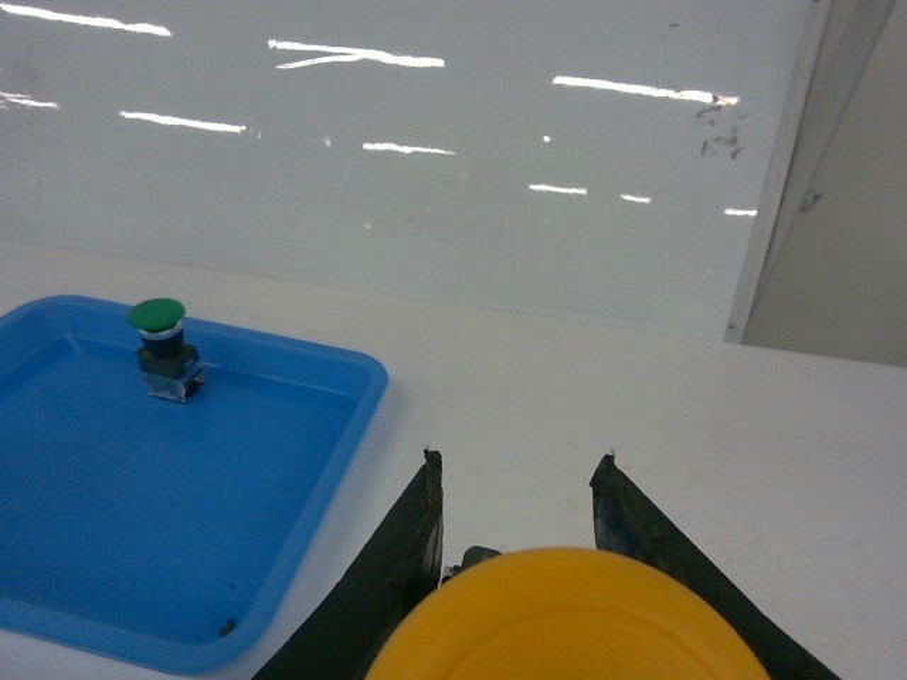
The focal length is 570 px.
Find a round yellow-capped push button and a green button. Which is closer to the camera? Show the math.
Round yellow-capped push button: pixel (549, 612), depth ≈ 6.2 cm
Green button: pixel (156, 315), depth ≈ 40.6 cm
Compare the depths: 6.2 < 40.6
Closer to the camera: round yellow-capped push button
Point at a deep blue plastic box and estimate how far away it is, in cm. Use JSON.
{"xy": [159, 520], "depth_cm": 35.6}
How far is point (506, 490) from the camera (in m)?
0.407
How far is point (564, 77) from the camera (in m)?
0.544
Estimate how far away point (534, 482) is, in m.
0.417
